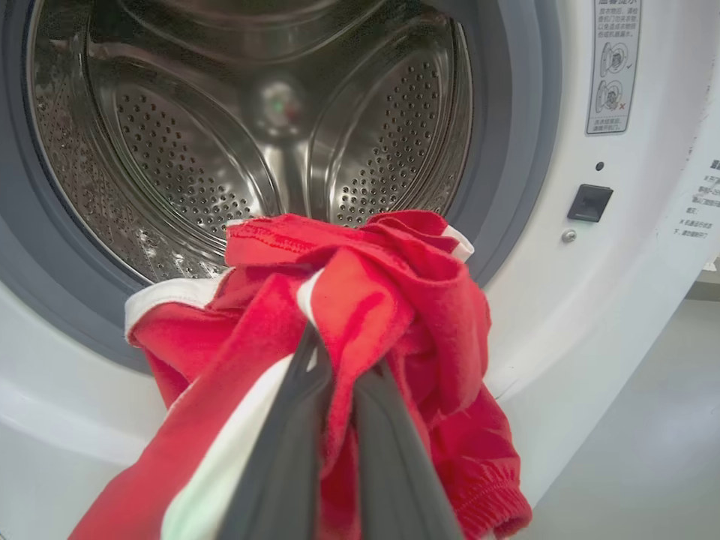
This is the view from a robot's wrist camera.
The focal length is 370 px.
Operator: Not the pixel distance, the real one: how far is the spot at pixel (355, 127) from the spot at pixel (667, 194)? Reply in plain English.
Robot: About 35.4 centimeters.
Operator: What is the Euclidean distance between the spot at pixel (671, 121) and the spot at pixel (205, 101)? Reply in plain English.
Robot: Just about 43.2 centimeters.
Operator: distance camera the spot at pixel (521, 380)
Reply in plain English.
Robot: 25.4 centimeters from the camera.
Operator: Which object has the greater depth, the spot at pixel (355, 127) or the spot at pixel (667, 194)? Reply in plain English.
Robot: Looks like the spot at pixel (355, 127).
